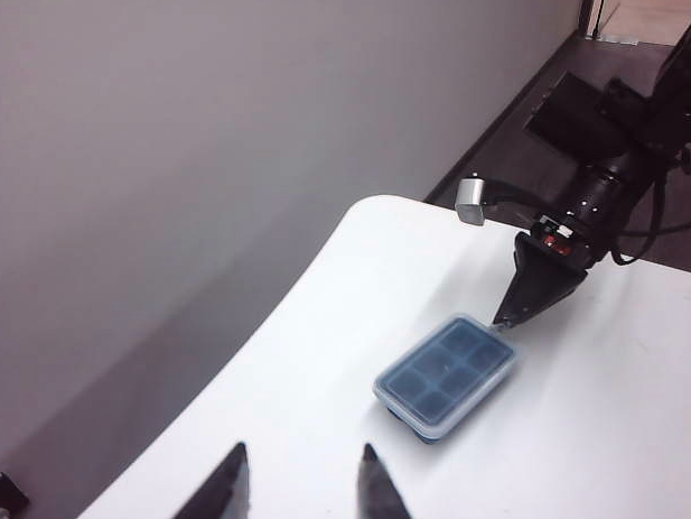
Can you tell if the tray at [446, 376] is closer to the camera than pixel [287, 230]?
Yes
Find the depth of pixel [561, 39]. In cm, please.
I'd estimate 275.4 cm.
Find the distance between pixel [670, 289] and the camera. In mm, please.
Looks like 509 mm.
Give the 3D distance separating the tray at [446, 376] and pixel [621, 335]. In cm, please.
Around 18.6 cm, point to point.
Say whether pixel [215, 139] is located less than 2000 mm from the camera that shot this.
Yes
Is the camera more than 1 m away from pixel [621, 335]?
No
